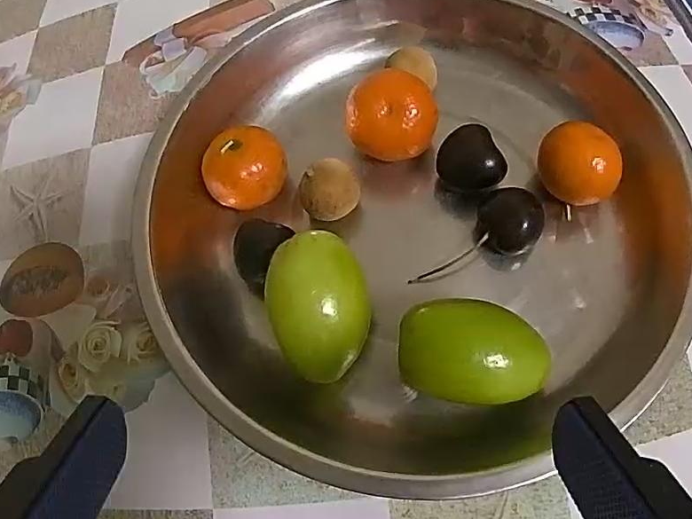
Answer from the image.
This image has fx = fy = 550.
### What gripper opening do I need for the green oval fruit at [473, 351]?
1.4 in

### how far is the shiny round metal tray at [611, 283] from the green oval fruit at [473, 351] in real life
3.0 in

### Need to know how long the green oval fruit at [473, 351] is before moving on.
2.1 in

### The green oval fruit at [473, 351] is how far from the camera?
6.7 in

